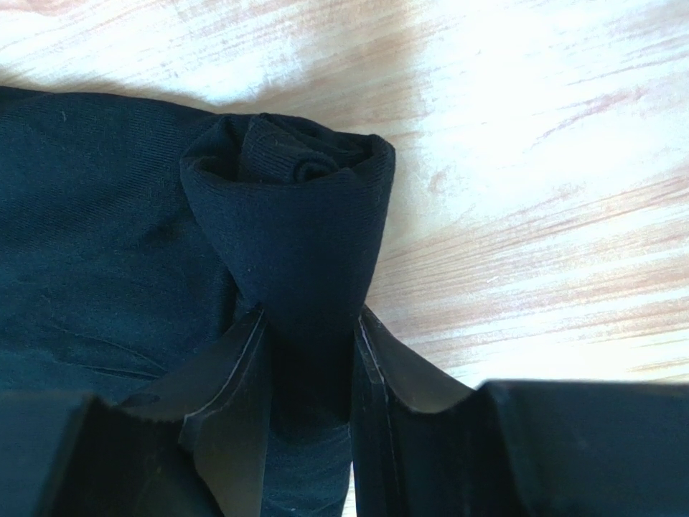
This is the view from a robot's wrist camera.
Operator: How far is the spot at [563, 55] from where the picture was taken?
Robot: It's 12.3 centimeters away.
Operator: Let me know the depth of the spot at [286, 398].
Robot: The depth is 14.1 centimeters.
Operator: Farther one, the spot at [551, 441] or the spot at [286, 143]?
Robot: The spot at [286, 143] sits farther back.
